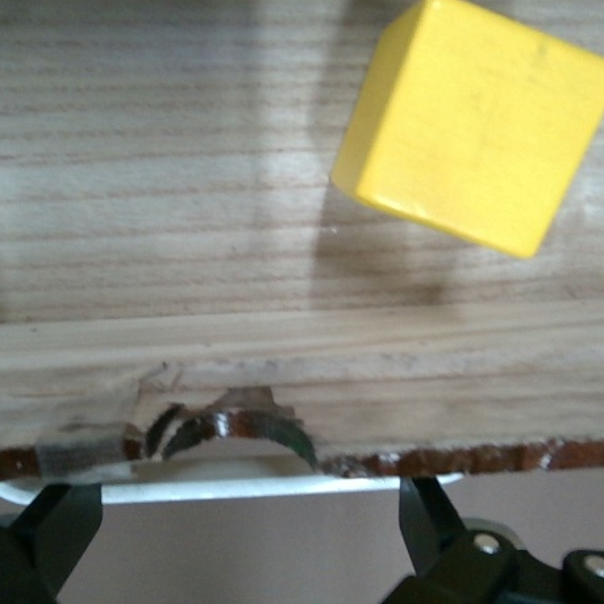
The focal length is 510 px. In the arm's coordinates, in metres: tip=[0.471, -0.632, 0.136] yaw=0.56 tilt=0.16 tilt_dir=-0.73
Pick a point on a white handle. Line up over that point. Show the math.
White handle: at (225, 488)
Spot straight below the gripper: (249, 484)
Error right in the image ≈ -0.008 m
Error up in the image ≈ -0.001 m
Image right, in the arm's axes = (cos(yaw), sin(yaw)) = (cos(0.56), sin(0.56)) = (0.847, 0.531)
Image up, in the arm's axes = (-sin(yaw), cos(yaw)) = (-0.531, 0.847)
Move = error right × image right + error up × image up = -0.008 × (0.847, 0.531) + (-0.001) × (-0.531, 0.847) = (-0.006, -0.005) m
New position = tip + move = (0.471, -0.632) + (-0.006, -0.005) = (0.465, -0.637) m
Length of the move = √((-0.006)² + (-0.005)²) = 0.008 m
Already lined up (within 0.02 m)? 0.008 < 0.02, so yes
